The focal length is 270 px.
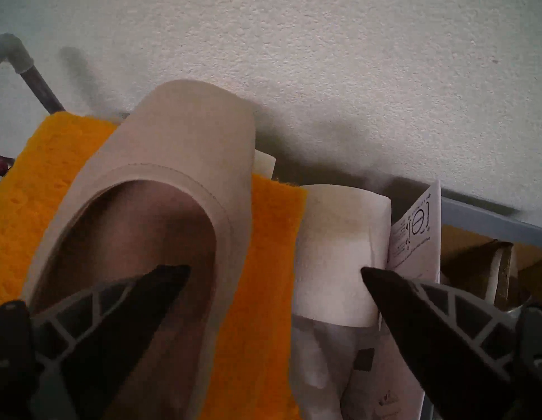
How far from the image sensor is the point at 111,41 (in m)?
0.191

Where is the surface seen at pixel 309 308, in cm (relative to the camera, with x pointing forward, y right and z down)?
(19.5, 2.8, 7.1)

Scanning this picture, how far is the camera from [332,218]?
0.672 ft

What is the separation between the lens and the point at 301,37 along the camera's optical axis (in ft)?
0.549

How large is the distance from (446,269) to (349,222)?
0.151 meters

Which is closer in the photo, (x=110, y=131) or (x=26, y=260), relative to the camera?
(x=26, y=260)

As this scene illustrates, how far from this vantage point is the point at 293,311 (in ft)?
0.659

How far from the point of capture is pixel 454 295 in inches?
2.93

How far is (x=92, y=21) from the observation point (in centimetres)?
17.5

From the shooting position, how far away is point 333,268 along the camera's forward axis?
0.197 meters

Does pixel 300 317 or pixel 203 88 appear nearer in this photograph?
pixel 203 88

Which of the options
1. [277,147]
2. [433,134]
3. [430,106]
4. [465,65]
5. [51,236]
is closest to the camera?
[51,236]

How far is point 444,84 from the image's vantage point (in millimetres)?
173

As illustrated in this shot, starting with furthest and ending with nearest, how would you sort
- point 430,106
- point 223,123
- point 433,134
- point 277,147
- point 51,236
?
1. point 277,147
2. point 433,134
3. point 430,106
4. point 223,123
5. point 51,236

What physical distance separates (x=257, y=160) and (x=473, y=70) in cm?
16.3

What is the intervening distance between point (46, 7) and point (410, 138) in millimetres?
321

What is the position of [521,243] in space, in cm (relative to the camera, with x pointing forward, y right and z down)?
(21.3, 22.7, 3.2)

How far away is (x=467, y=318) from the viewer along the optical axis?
6.8 centimetres

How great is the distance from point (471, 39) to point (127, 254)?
22.7 cm

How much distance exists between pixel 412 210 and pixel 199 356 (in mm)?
173

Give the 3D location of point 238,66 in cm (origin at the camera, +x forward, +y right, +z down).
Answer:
(19.7, -2.5, -10.9)

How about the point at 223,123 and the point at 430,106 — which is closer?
the point at 223,123

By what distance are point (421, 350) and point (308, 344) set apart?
0.149 m
